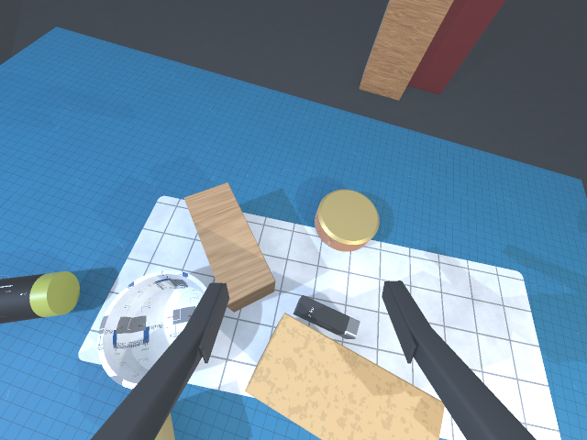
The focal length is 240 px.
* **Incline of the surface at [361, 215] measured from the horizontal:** 0°
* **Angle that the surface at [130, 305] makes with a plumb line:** 7°
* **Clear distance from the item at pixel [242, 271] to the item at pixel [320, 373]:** 4cm
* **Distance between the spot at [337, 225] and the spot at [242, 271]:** 14cm
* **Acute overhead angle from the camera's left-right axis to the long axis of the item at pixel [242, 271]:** 62°
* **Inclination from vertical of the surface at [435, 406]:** 90°
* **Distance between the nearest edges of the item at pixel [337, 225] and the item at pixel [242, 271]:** 9cm
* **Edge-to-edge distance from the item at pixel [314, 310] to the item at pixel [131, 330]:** 8cm
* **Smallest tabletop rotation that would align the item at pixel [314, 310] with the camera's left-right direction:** 23°
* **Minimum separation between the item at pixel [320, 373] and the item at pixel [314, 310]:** 2cm
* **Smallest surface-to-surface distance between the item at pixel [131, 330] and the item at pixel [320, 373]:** 5cm
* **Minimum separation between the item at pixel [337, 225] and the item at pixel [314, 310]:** 8cm
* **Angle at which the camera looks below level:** 64°
